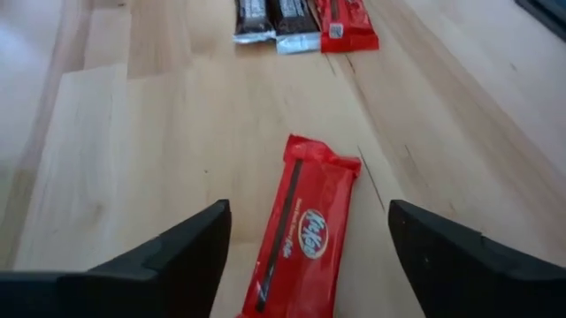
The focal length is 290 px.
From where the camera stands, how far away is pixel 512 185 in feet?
0.429

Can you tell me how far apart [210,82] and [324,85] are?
0.070 m

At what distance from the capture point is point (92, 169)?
0.148 m

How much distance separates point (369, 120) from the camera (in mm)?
155

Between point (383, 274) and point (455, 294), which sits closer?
point (455, 294)

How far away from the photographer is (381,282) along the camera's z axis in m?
0.113

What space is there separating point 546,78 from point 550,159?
5.9 cm

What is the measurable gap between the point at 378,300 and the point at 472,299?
0.050 metres

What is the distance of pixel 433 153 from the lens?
0.466ft

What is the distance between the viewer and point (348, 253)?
0.119m

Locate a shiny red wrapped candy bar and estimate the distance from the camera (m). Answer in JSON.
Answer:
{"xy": [305, 230], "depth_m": 0.114}

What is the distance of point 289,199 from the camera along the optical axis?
0.122 metres

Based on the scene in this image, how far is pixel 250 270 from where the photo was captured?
0.118m

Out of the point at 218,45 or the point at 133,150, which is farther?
the point at 218,45

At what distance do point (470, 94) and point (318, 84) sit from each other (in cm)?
8.6

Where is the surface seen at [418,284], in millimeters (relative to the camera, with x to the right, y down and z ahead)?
(41, 38, 88)

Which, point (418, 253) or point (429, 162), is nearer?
point (418, 253)

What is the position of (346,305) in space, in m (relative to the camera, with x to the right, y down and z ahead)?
(0.023, 0.055, 0.109)
